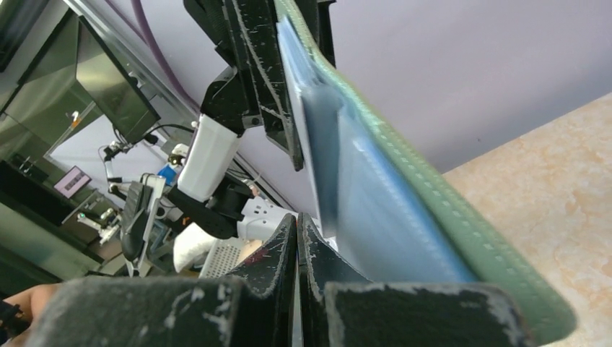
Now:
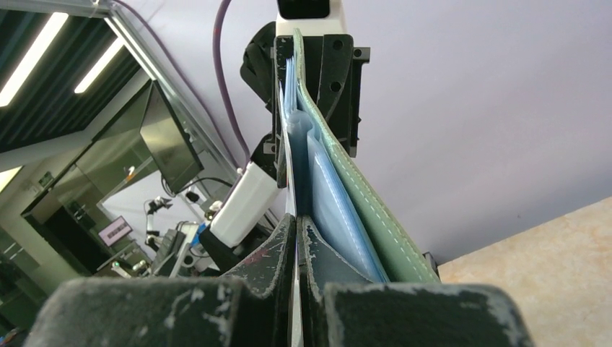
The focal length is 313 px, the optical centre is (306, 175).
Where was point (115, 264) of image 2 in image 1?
[80, 215]
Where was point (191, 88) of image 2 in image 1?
[128, 22]
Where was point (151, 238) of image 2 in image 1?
[114, 185]
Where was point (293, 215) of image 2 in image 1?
moved
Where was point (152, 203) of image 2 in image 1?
[107, 149]
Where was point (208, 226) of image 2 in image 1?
[174, 181]
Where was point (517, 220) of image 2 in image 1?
[478, 143]
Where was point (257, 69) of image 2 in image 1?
[207, 7]
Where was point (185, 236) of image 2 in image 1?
[152, 189]
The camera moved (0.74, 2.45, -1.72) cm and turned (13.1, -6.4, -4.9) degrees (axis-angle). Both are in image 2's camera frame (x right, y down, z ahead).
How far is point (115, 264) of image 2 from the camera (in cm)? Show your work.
Same point in image 1: (80, 215)
Lens distortion: small
Corrected for the turn = (80, 215) rotated by (-13.1, 6.4, 4.9) degrees = (115, 267)
Parallax in y = 267 - 264 = 3 px, too small to triangulate
Estimated depth ≈ 299.5 cm
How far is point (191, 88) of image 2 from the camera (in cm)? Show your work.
Same point in image 1: (128, 22)
Lens distortion: small
Corrected for the turn = (128, 22) rotated by (-13.1, 6.4, 4.9) degrees = (192, 97)
Parallax in y = 97 - 88 = 9 px, too small to triangulate
Estimated depth ≈ 76.1 cm
